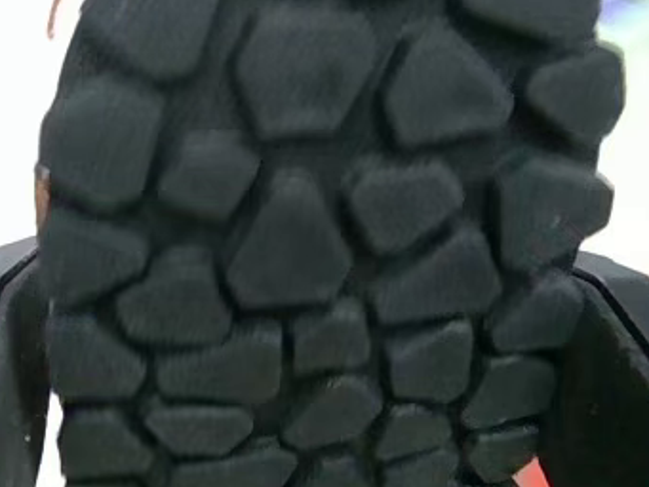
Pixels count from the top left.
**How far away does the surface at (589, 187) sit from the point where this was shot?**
Roughly 3.1in

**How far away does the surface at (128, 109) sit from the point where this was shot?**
Roughly 2.6in

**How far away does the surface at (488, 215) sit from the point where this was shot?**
Roughly 3.1in

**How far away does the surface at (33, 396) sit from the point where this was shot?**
Roughly 3.2in

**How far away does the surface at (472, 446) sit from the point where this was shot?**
Roughly 3.5in

